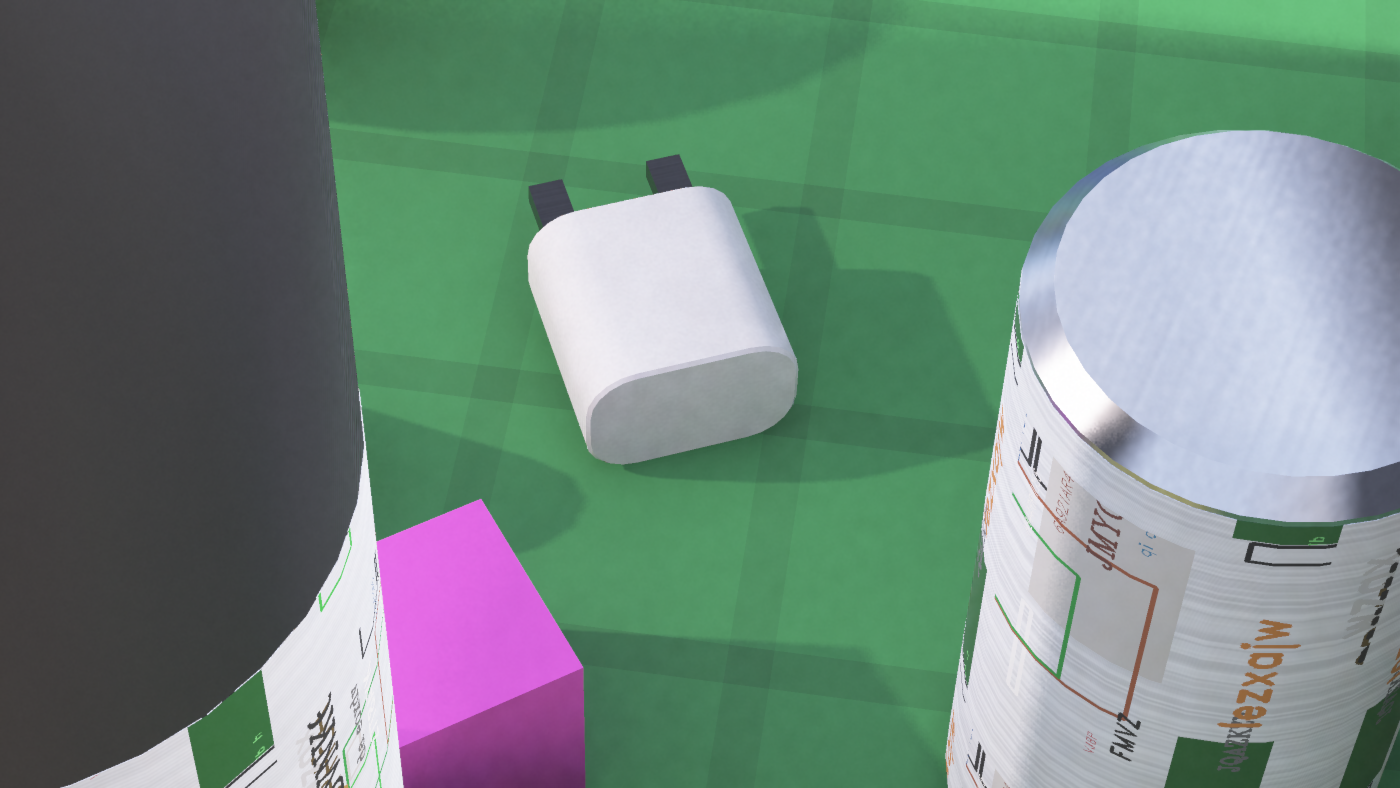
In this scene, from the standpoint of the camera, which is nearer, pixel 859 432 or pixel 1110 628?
pixel 1110 628

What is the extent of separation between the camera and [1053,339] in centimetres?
38.5

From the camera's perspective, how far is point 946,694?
1.621ft

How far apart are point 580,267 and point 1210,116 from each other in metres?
0.135

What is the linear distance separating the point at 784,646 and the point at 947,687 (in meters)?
0.028

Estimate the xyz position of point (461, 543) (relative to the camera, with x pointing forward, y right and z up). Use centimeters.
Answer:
(46.8, -3.7, -2.3)

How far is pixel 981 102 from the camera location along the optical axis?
577mm

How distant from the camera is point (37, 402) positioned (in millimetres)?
258

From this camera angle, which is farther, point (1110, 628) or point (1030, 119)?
point (1030, 119)

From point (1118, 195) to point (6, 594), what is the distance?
0.177 meters

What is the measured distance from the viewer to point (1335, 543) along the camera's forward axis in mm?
375

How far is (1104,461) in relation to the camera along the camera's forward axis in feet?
1.240

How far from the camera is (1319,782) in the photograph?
425 millimetres

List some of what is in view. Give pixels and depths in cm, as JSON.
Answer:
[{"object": "cube", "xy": [477, 662], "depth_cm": 45.4}]

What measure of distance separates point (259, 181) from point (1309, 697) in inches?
7.57

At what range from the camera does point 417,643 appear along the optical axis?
0.456 meters

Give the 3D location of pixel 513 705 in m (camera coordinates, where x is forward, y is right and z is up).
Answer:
(0.452, -0.028, -0.047)
